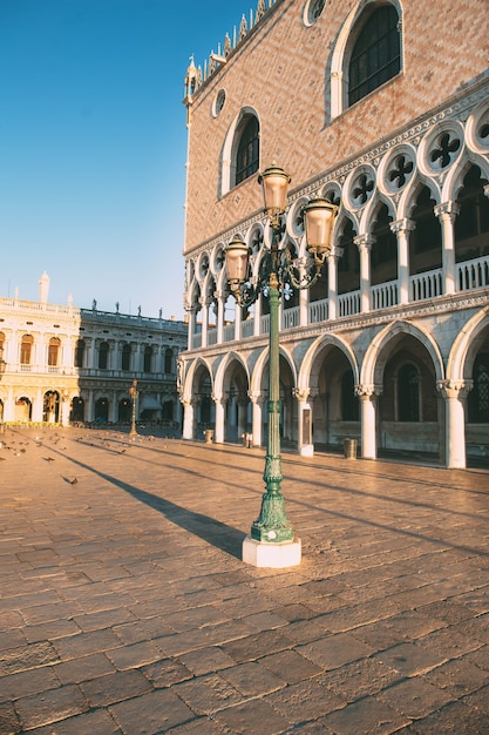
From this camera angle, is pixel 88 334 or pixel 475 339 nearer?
pixel 475 339

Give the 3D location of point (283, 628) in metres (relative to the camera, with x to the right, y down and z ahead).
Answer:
(0.26, 1.78, 3.39)

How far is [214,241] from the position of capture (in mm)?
23578

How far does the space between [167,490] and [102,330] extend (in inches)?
1524

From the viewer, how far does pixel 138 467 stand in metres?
13.2

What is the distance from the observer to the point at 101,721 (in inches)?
93.3

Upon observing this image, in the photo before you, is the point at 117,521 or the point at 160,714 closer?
the point at 160,714

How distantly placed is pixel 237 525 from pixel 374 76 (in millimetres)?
15625

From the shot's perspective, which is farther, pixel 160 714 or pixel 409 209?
pixel 409 209

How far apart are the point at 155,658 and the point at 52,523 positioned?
160 inches

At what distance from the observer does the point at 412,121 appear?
1391 centimetres

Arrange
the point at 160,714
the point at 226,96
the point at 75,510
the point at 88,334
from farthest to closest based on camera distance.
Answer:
the point at 88,334, the point at 226,96, the point at 75,510, the point at 160,714

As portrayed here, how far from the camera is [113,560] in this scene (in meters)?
4.92

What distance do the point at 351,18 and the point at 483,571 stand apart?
18005mm

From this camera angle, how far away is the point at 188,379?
82.6 ft

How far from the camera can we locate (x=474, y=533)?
6078 millimetres

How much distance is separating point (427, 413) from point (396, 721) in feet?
54.9

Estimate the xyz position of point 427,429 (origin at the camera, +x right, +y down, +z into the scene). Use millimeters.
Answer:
(6610, 2225, 18000)

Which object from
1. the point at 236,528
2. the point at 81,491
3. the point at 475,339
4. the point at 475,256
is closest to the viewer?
the point at 236,528

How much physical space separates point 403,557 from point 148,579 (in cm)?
257

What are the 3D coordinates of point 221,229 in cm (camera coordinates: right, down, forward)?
(-108, -637, 2303)

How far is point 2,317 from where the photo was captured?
41.2 metres

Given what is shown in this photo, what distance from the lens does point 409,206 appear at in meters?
14.0
